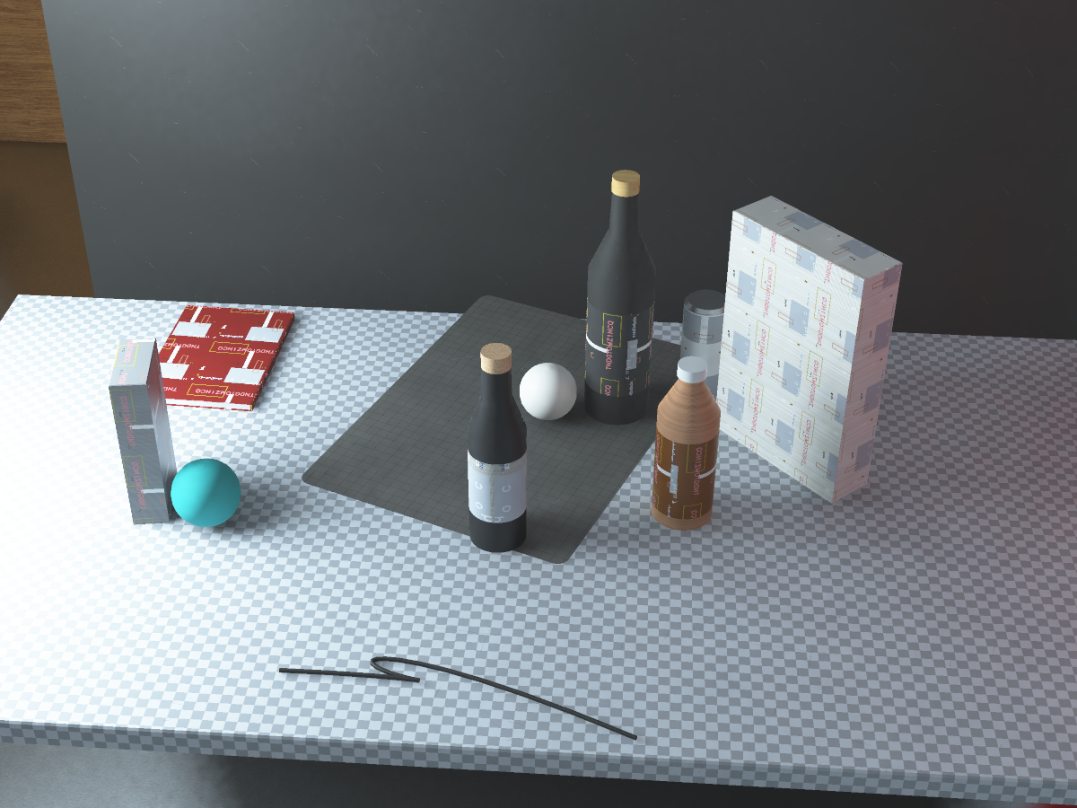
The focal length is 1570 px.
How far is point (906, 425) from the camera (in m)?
1.831
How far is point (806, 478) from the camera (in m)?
1.729
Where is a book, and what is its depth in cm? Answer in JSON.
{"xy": [222, 355], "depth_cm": 192.3}
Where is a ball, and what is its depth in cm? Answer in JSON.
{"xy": [547, 391], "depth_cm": 179.0}
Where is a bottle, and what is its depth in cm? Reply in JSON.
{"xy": [497, 458], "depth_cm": 156.9}
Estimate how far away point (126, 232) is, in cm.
231.9
